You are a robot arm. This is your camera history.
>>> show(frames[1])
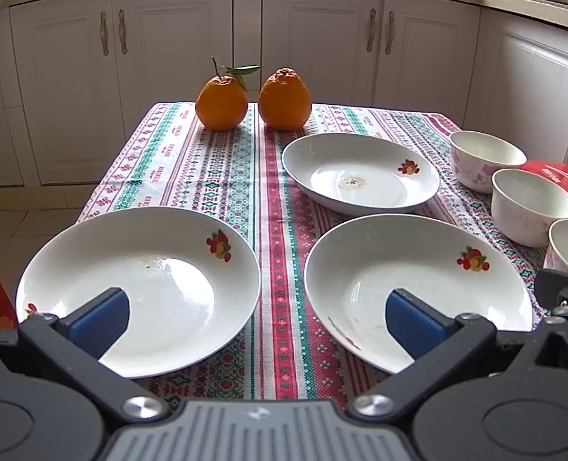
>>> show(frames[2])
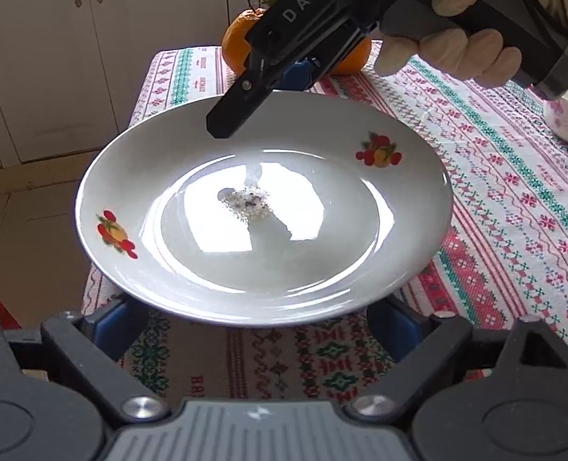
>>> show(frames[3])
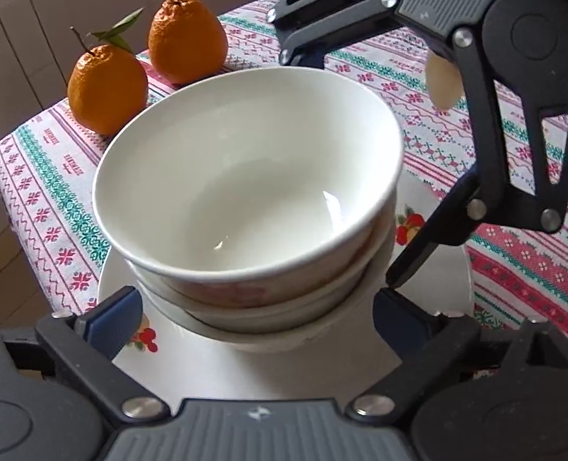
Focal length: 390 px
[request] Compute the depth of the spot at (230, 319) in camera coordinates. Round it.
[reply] Approximately 11cm
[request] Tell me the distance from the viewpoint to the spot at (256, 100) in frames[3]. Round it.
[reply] Approximately 17cm
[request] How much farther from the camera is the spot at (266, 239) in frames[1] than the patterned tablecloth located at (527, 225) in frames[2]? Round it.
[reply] 11cm
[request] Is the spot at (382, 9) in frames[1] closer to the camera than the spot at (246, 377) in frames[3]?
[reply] No
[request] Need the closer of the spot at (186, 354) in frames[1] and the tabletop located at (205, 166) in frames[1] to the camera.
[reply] The spot at (186, 354) in frames[1]
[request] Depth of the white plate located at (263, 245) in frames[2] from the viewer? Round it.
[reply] Approximately 18cm
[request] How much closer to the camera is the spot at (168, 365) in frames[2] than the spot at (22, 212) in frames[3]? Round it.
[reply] 10cm
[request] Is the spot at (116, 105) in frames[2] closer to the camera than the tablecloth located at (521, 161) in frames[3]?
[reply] No
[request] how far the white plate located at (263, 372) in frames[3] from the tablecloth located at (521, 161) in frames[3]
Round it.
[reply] Approximately 25cm
